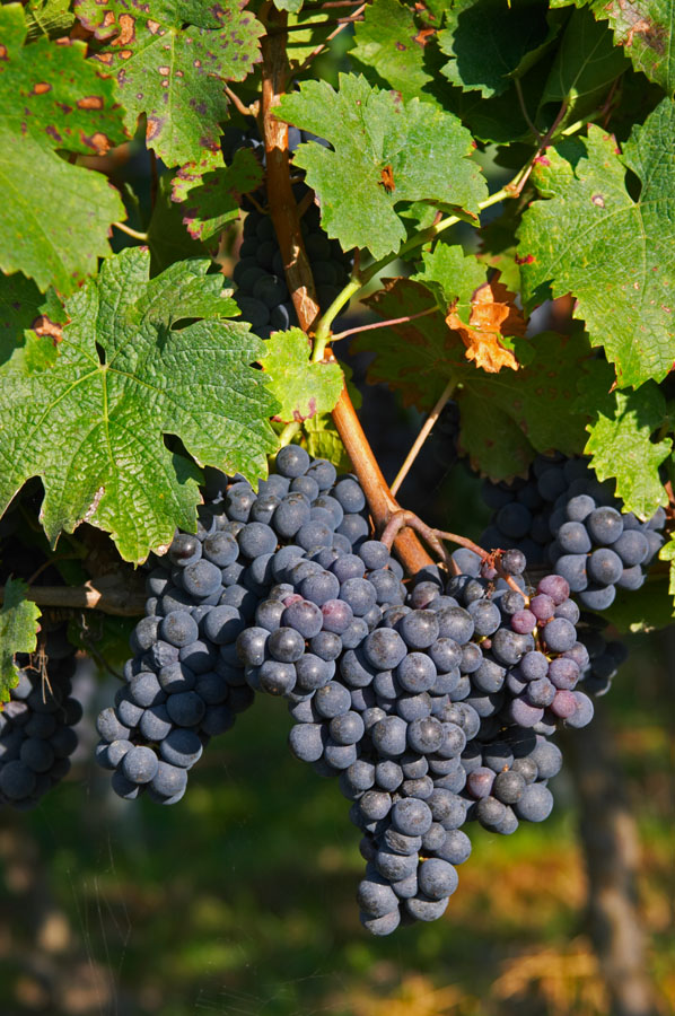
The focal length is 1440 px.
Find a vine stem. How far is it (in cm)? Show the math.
Pixel: (305, 285)
Endpoints: (264, 9), (409, 569)
Span in the image = √((409 − 264)² + (569 − 9)²) = 578 px
Actual span ≈ 24.9 cm
Distance = focal length × actual span ÷ span in the image = 1440 × 24.9 ÷ 578 = 62.0 cm
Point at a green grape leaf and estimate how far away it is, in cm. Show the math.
Pixel: (481, 394)
Endpoints: (366, 301), (583, 437)
Span in the image = √((583 − 366)² + (437 − 301)²) = 256 px
Actual span ≈ 11.9 cm
Distance = focal length × actual span ÷ span in the image = 1440 × 11.9 ÷ 256 = 66.9 cm
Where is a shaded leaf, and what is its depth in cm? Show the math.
Pixel: (378, 160)
Endpoints: (279, 108), (478, 208)
Span in the image = √((478 − 279)² + (208 − 108)²) = 223 px
Actual span ≈ 9.0 cm
Distance = focal length × actual span ÷ span in the image = 1440 × 9.0 ÷ 223 = 58.1 cm
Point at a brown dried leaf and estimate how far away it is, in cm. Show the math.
Pixel: (489, 326)
Endpoints: (488, 282), (490, 373)
Span in the image = √((490 − 488)² + (373 − 282)²) = 91 px
Actual span ≈ 3.9 cm
Distance = focal length × actual span ÷ span in the image = 1440 × 3.9 ÷ 91 = 61.7 cm
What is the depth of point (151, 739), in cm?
60.2
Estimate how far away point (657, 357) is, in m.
0.577
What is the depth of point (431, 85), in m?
0.623
